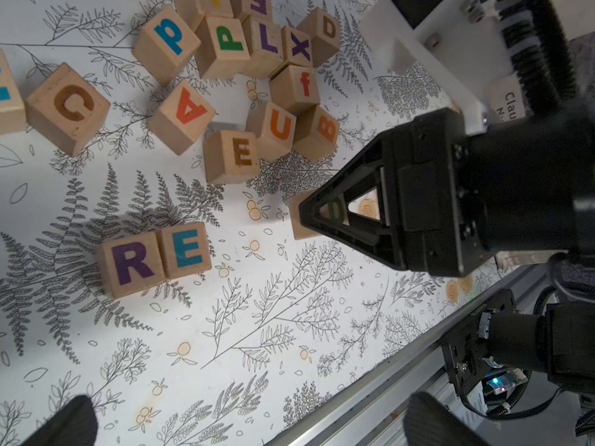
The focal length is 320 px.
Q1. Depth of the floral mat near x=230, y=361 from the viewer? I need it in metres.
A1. 0.229 metres

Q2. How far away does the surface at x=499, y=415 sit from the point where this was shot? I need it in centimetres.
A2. 42.7 centimetres

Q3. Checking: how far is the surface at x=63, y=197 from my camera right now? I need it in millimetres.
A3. 170 millimetres

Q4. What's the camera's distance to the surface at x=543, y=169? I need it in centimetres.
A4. 14.3 centimetres

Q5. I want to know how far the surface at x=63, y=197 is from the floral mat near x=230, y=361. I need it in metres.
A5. 0.153 metres

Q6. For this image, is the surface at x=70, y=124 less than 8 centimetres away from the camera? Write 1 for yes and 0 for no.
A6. 0

